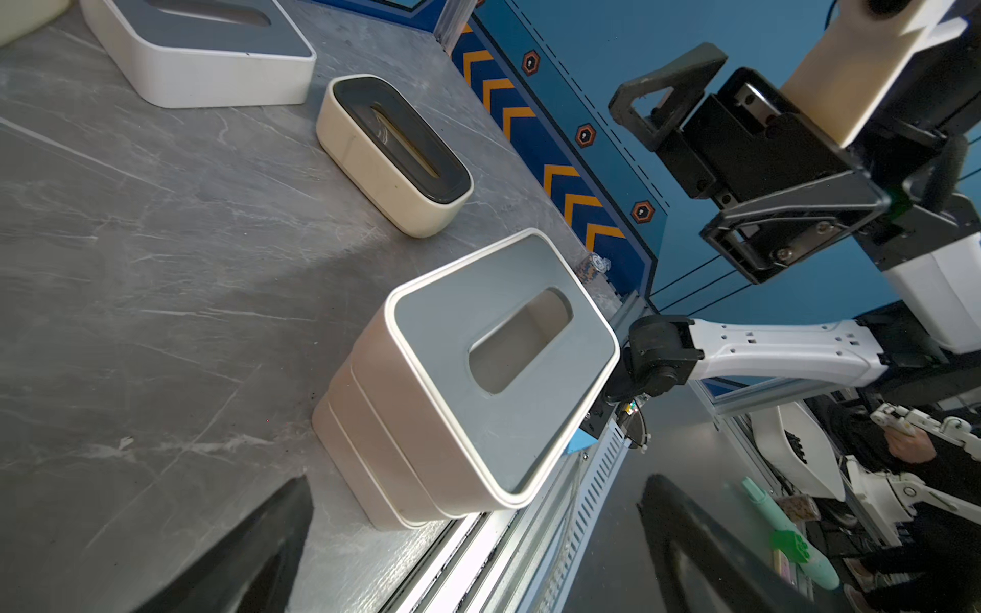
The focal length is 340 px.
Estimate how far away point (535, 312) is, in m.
0.250
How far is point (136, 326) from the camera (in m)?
0.256
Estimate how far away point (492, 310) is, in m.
0.220
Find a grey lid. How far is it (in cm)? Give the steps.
Position in the image: (451, 311)
Endpoints: (463, 267), (564, 424)
Size in pixels = √((564 - 463)² + (424 - 267)²) = 187 px
Actual size ≈ 11.0 cm
Depth = focal length × actual size / size in pixels = 340 × 11.0 / 187 = 20.0 cm
